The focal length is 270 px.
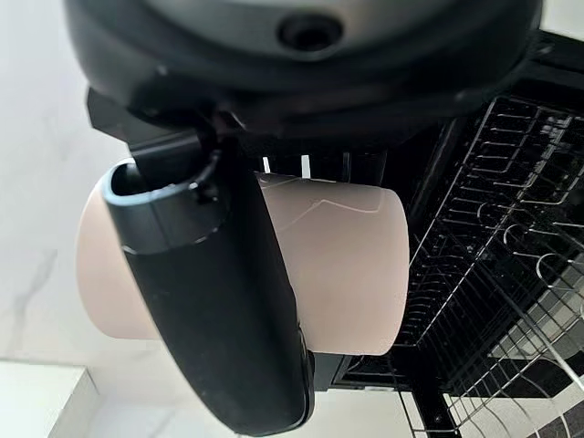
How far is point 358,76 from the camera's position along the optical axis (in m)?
0.045

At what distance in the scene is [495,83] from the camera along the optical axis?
0.048 metres

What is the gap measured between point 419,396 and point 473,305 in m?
0.198

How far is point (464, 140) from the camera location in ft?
0.927

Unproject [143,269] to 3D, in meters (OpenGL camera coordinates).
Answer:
(-0.032, -0.009, -0.059)

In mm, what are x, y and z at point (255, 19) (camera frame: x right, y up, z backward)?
(-6, 31, -41)

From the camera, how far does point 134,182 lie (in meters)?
0.061

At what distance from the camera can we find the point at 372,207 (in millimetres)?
94

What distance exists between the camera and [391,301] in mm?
91

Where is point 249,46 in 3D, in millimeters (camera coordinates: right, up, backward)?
(-7, 29, -43)

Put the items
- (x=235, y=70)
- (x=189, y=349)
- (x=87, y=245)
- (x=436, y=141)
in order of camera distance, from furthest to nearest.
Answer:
(x=436, y=141) → (x=87, y=245) → (x=189, y=349) → (x=235, y=70)

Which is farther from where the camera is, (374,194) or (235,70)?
(374,194)

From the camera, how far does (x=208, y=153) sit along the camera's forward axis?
0.057 m

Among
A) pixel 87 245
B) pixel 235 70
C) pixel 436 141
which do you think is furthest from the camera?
pixel 436 141

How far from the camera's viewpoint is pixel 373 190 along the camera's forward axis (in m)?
0.098

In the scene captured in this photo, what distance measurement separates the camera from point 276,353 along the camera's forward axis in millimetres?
75

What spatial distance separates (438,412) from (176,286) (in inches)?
21.88

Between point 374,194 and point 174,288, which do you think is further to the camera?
point 374,194

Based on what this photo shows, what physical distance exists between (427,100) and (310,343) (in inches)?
3.17

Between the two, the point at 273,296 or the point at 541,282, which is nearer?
the point at 273,296

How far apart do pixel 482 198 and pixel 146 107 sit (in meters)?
0.368

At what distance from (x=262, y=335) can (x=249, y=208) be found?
3.3 cm
